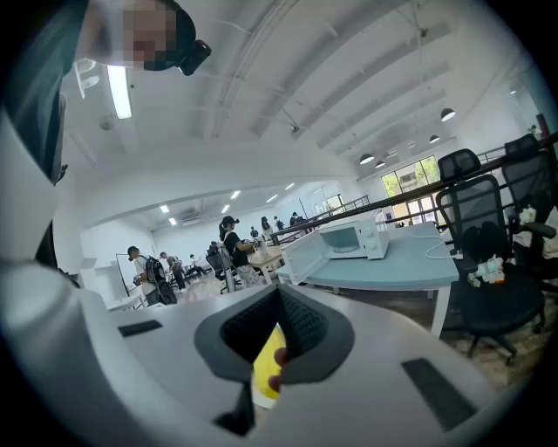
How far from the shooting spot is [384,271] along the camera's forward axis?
0.532 meters

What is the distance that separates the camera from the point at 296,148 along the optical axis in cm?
423.1

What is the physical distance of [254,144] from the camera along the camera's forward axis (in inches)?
128.15

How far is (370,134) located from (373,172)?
1.866m

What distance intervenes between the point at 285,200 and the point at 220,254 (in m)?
4.093

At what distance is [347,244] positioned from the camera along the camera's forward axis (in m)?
0.919

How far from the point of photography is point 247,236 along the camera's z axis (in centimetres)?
541.6

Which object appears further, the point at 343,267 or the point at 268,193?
the point at 268,193

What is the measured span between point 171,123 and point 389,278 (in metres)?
3.515

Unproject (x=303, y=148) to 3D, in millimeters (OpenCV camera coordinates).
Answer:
(886, -2613, 4442)

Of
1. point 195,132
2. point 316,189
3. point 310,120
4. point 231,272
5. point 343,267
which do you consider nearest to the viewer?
point 343,267

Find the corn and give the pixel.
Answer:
(267, 371)

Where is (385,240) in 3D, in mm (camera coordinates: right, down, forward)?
(693, 133, 719)

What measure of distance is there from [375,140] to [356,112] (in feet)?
7.777

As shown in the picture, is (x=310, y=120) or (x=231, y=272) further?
(x=310, y=120)

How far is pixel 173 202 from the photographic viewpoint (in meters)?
2.041

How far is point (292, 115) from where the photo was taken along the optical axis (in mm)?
3036

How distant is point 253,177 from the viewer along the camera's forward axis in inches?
118.49
